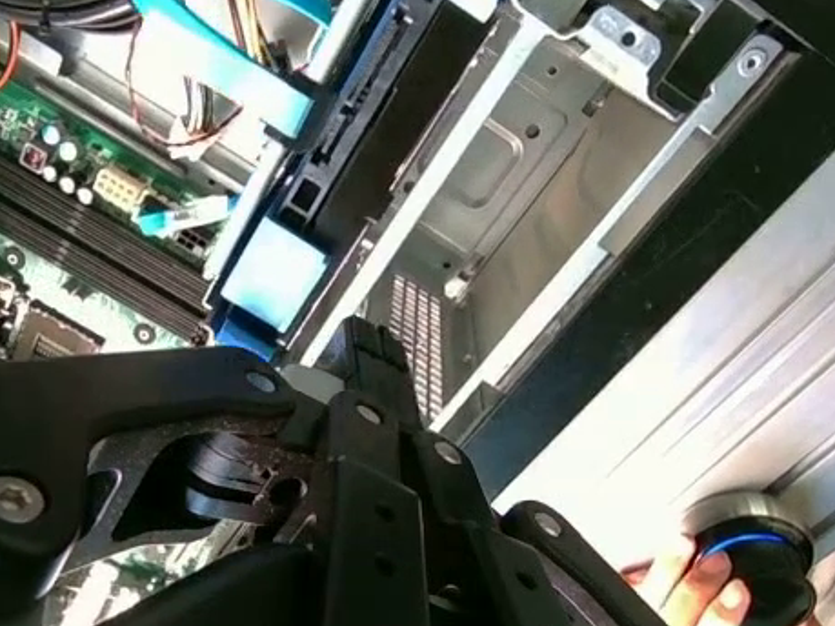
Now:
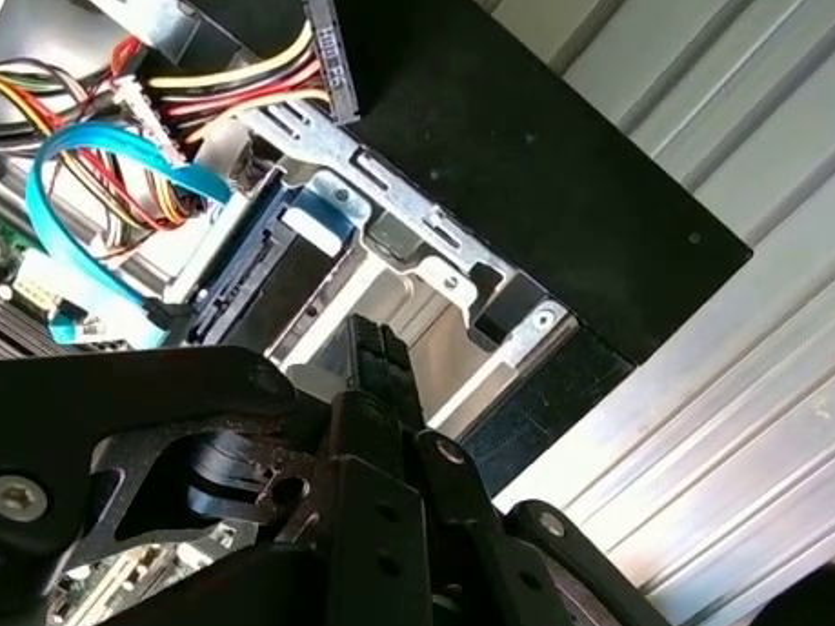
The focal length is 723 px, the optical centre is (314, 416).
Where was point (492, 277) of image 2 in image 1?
[687, 13]
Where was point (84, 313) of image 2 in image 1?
[171, 207]
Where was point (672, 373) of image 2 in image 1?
[823, 218]
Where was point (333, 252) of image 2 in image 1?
[485, 16]
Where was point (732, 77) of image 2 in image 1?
out of view
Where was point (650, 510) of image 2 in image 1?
[797, 382]
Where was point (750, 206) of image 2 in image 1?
out of view
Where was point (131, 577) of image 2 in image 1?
hidden
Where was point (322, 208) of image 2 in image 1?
out of view
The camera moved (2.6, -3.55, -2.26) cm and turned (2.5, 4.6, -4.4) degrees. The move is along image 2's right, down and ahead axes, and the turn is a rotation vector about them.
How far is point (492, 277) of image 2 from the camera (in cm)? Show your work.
In image 1: (687, 13)
Lens distortion: small
With the camera's turn undone = (687, 13) rotated by (-2.5, -4.6, 4.4) degrees = (636, 93)
Disparity in y = 93 - 277 = -184 px
Pixels from centre = 93 - 416 = -323 px
Depth = (focal length * move down - pixels from centre * move ahead) / disparity = (723 * (-3.55) - (-323) * (-2.26)) / (-184) = (-2566.65 - 729.98) / (-184) = -3296.63 / (-184) = 17.9 cm
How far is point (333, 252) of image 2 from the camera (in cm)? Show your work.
In image 1: (485, 16)
Lens distortion: small
With the camera's turn undone = (485, 16) rotated by (-2.5, -4.6, 4.4) degrees = (449, 74)
Disparity in y = 74 - 252 = -178 px
Pixels from centre = 74 - 416 = -342 px
Depth = (focal length * move down - pixels from centre * move ahead) / disparity = (723 * (-3.55) - (-342) * (-2.26)) / (-178) = (-2566.65 - 772.92) / (-178) = -3339.57 / (-178) = 18.8 cm
